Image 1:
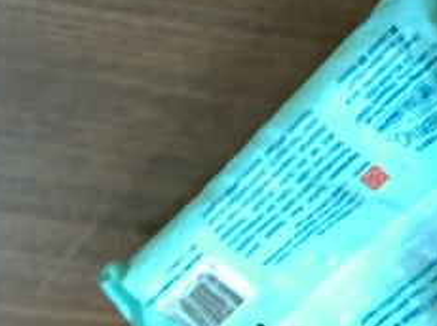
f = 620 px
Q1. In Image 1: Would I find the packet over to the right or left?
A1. right

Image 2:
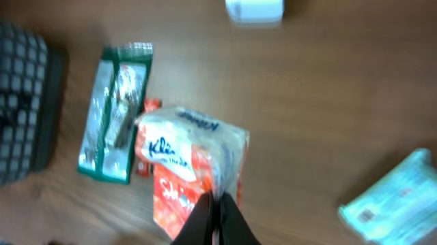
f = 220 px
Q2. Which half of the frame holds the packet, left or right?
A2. left

